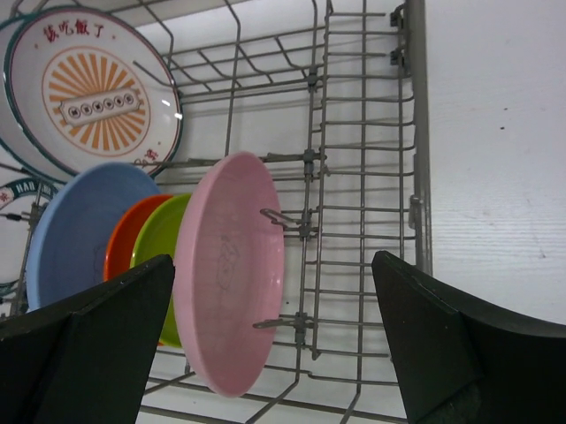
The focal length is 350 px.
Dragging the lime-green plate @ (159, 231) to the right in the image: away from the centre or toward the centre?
Toward the centre

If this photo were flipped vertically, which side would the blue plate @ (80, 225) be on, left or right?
Left

